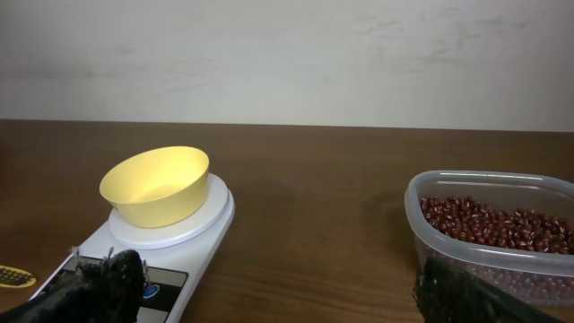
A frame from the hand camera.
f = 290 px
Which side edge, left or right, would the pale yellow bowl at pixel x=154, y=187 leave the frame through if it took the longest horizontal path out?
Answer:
right
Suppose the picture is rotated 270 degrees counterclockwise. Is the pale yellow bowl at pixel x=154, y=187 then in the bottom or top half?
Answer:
top
